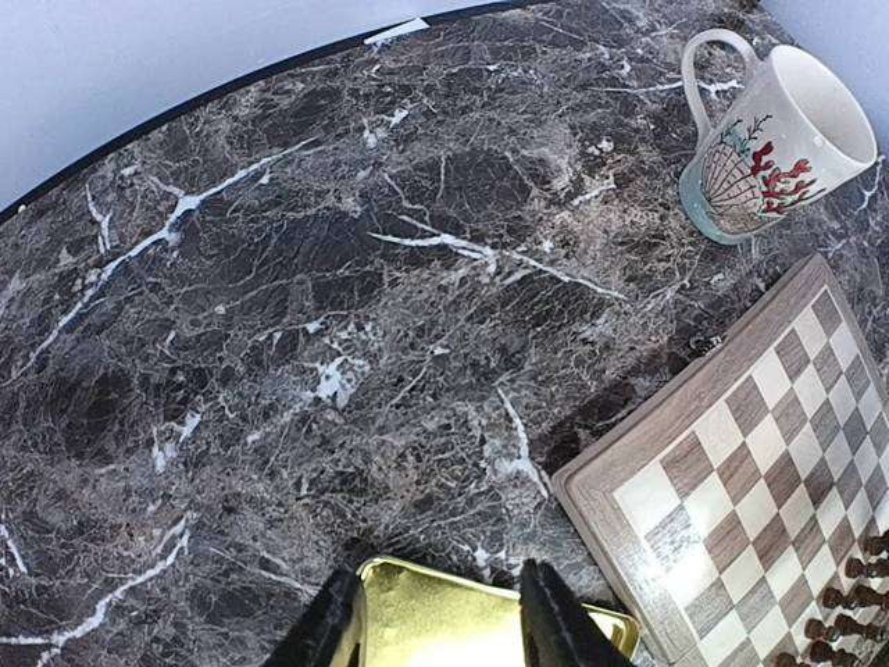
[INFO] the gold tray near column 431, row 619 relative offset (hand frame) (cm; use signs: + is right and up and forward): (-0.4, -15.2, +8.7)
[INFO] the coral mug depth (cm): 19.6
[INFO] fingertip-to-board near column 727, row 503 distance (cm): 23.2
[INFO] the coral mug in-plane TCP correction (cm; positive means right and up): (+19.9, +10.9)
